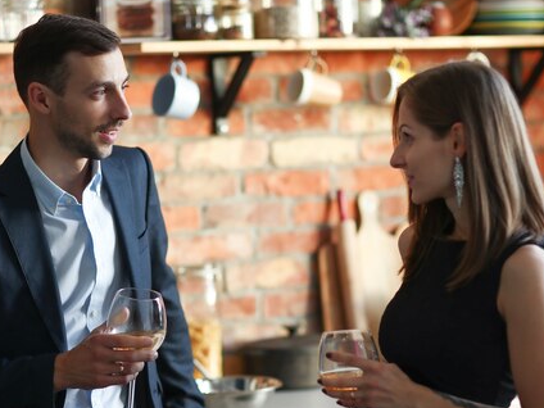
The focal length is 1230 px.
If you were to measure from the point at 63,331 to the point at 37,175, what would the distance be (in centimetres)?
32

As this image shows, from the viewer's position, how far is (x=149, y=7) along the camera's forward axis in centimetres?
324

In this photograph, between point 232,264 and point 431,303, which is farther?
point 232,264

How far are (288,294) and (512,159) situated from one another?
1.74m

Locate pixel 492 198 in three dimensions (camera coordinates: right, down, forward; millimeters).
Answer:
(353, -9, 1993)

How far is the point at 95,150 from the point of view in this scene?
2.37 meters

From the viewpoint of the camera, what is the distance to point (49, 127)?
241 centimetres

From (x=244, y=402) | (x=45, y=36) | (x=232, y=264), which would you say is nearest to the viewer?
(x=45, y=36)

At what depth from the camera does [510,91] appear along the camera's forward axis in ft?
6.63

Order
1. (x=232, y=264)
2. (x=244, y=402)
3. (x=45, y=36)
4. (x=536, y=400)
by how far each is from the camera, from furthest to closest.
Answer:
(x=232, y=264) > (x=244, y=402) > (x=45, y=36) > (x=536, y=400)

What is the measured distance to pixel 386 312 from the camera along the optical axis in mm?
2144

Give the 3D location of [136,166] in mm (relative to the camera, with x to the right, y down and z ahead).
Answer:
(-290, -81, 2630)

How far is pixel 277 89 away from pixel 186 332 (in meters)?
1.16

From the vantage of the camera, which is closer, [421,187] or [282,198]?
[421,187]

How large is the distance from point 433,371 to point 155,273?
785 millimetres

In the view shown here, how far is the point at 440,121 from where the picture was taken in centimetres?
203

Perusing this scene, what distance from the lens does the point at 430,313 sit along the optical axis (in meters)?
2.05

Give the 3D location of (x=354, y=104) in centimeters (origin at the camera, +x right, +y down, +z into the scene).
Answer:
(25, -30, 375)

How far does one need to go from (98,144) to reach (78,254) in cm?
23

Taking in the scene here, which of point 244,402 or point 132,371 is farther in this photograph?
point 244,402

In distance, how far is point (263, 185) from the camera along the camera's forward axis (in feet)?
11.9

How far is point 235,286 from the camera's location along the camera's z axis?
11.8ft

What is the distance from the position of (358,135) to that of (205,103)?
0.52m
